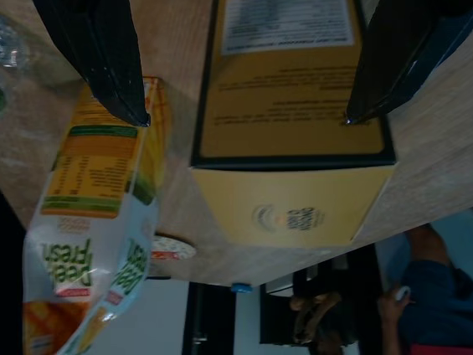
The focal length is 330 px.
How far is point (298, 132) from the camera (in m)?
0.139
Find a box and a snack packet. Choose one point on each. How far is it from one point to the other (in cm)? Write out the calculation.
Box: pixel (289, 177), depth ≈ 14.0 cm
Snack packet: pixel (88, 244), depth ≈ 20.7 cm
Offset in the image plane ≈ 12.0 cm
Depth offset = 20.7 − 14.0 = 6.7 cm
Distance = √(offset in the image plane² + depth offset²) = √(12.0² + 6.7²) = 13.7 cm
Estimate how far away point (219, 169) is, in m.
0.141
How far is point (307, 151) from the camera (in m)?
0.135
